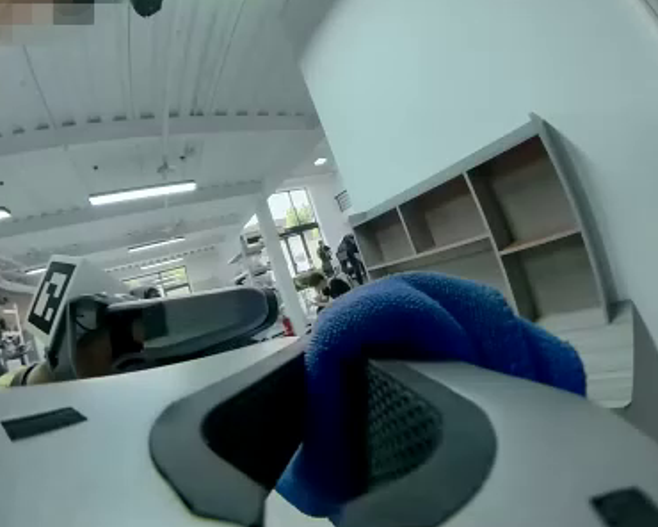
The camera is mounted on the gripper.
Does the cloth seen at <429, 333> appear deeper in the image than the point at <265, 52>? no
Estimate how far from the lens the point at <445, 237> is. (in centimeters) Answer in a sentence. In this image, the depth of the point at <445, 237> is roughly 102.7 cm.
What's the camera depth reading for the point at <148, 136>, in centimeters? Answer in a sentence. Along the camera's viewing axis, the point at <148, 136> is 200.4 cm out.
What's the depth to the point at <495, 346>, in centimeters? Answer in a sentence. The camera sees the point at <495, 346> at a depth of 9.8 cm.
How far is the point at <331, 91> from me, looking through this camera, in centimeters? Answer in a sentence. In camera coordinates, the point at <331, 91> has a depth of 126.4 cm.
